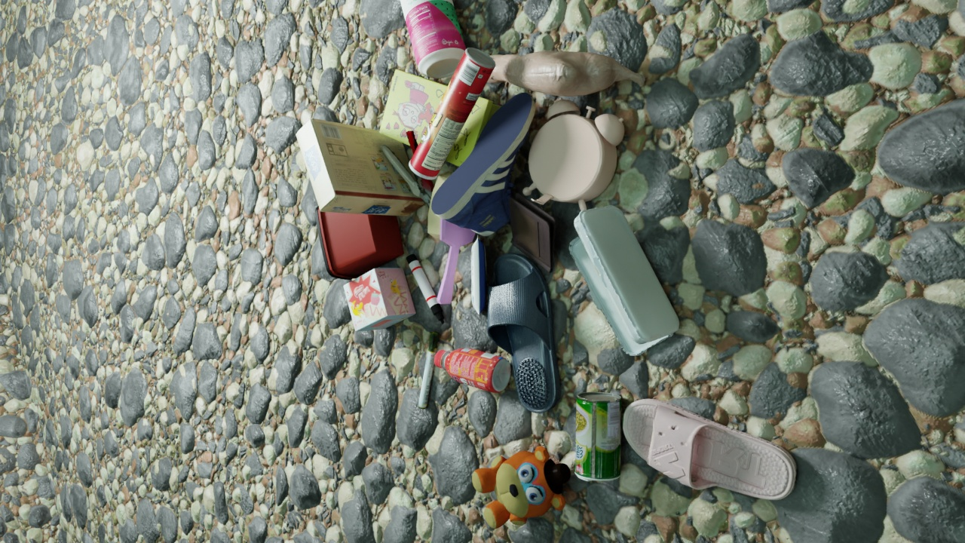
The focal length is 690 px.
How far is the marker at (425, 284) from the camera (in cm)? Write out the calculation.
Opposite edges: (409, 255), (443, 323)
True span across the line of sight ≈ 13.9 cm
Span in pixels = √((443 − 409)² + (323 − 255)²) = 76 px
Depth = focal length × true span / span in pixels = 690 × 13.9 / 76 = 126.2 cm
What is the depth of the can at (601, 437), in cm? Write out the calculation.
Opposite edges: (598, 392), (597, 481)
True span across the line of sight ≈ 13.2 cm
Span in pixels = √((598 − 597)² + (481 − 392)²) = 89 px
Depth = focal length × true span / span in pixels = 690 × 13.2 / 89 = 102.3 cm
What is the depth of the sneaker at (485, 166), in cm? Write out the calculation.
Opposite edges: (532, 98), (441, 218)
True span across the line of sight ≈ 24.1 cm
Span in pixels = √((532 − 441)² + (218 − 98)²) = 151 px
Depth = focal length × true span / span in pixels = 690 × 24.1 / 151 = 110.1 cm
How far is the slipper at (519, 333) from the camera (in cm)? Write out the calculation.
Opposite edges: (513, 253), (529, 411)
True span across the line of sight ≈ 25.2 cm
Span in pixels = √((529 − 513)² + (411 − 253)²) = 159 px
Depth = focal length × true span / span in pixels = 690 × 25.2 / 159 = 109.4 cm
